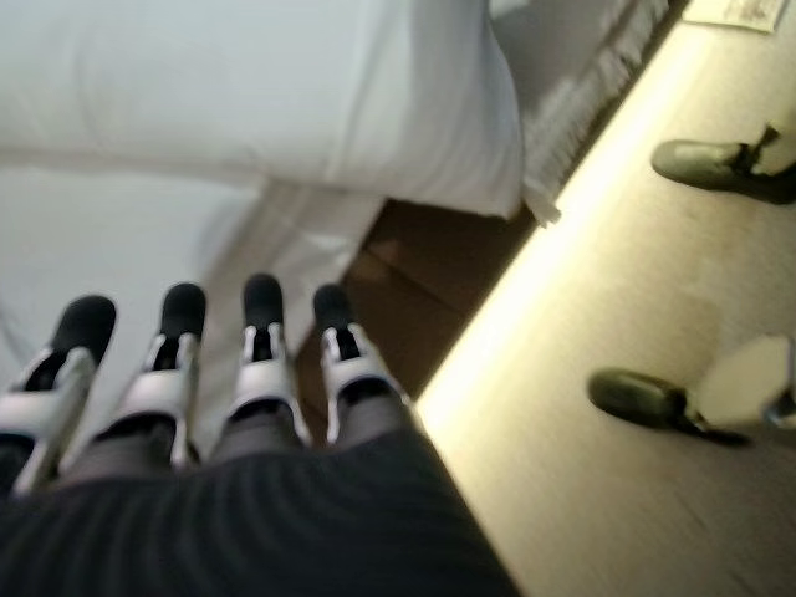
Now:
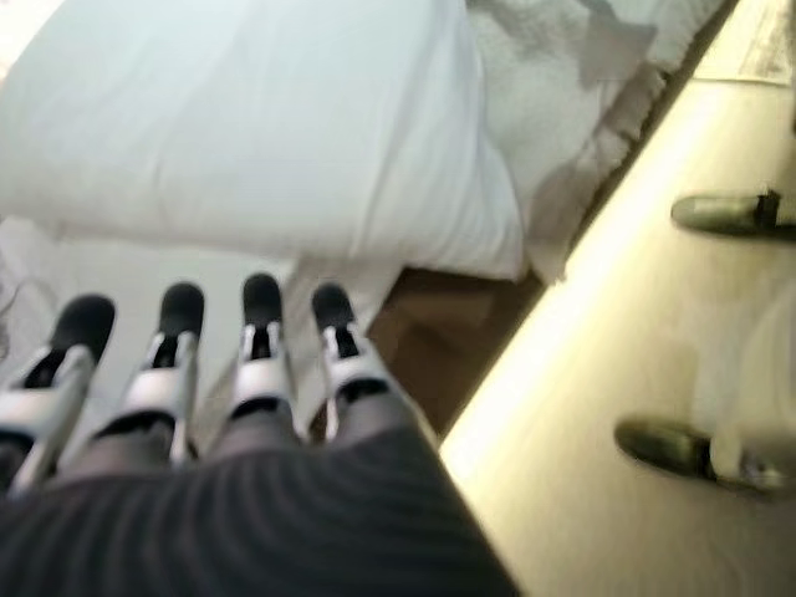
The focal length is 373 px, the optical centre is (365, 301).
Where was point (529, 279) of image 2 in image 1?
[519, 218]
